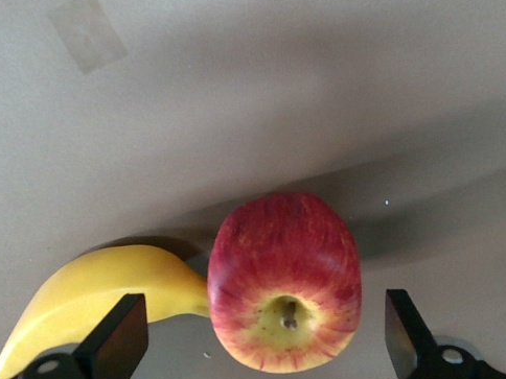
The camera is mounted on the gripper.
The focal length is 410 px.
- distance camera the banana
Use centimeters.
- I'd say 18.6 centimetres.
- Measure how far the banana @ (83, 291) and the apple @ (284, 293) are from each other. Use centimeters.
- It's about 10.1 centimetres.
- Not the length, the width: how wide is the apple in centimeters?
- 5.8 centimetres or so.
